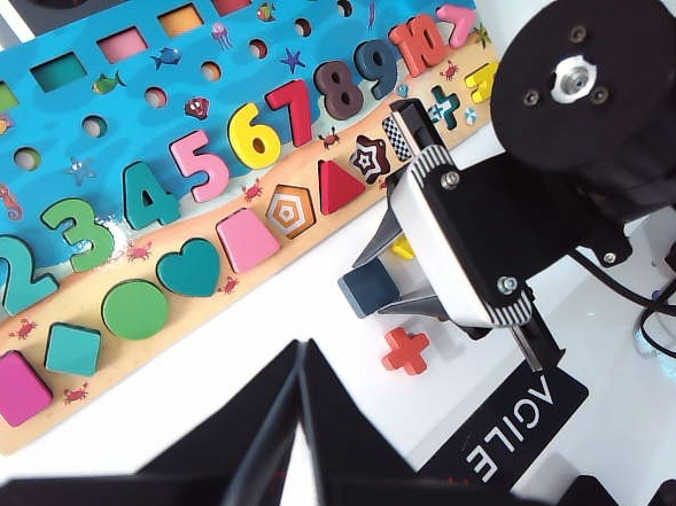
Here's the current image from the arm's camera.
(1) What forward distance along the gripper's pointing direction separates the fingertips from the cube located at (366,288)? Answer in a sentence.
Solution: The cube located at (366,288) lies ahead of the gripper tips, along the gripper axis, by 20 centimetres.
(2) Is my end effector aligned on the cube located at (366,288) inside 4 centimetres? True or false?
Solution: false
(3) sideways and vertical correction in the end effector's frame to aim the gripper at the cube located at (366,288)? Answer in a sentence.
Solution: The sideways and vertical offset from the gripper's axis to the cube located at (366,288) is 2 centimetres to the right and 9 centimetres down.
